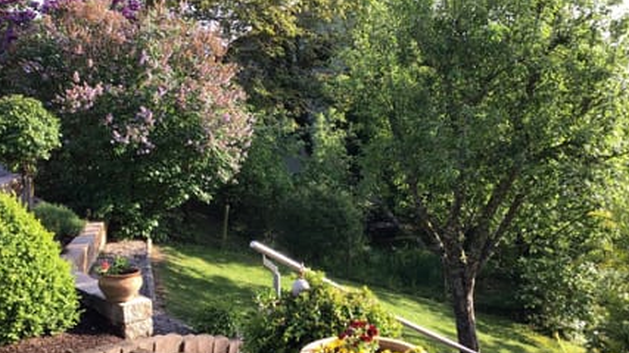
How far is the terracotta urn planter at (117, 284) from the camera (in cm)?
492.6
